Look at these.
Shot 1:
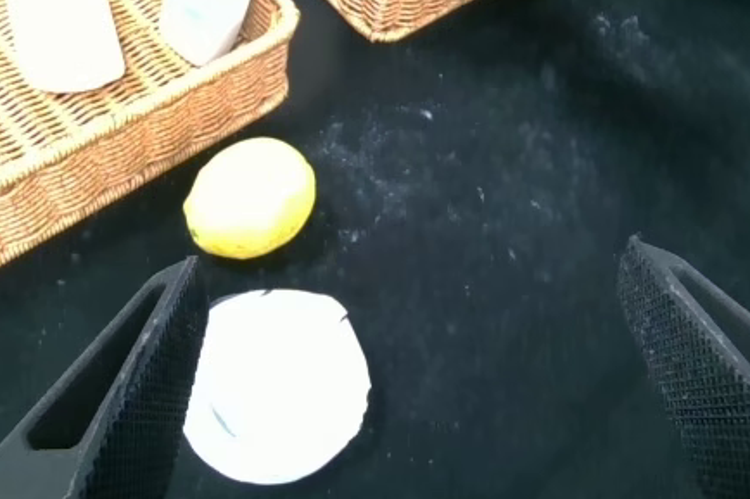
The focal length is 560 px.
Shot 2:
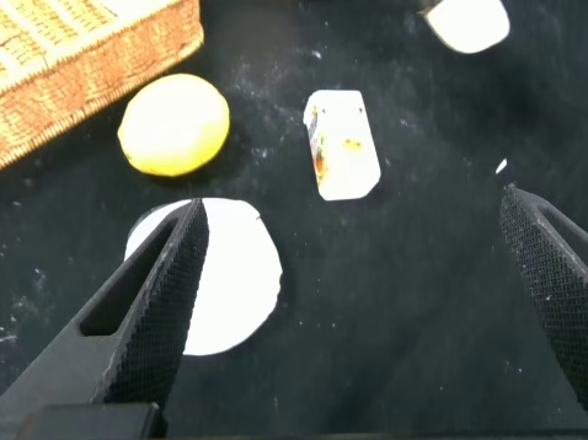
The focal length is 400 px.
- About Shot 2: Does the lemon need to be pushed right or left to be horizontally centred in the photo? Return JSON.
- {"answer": "right"}
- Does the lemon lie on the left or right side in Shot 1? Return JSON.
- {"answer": "left"}
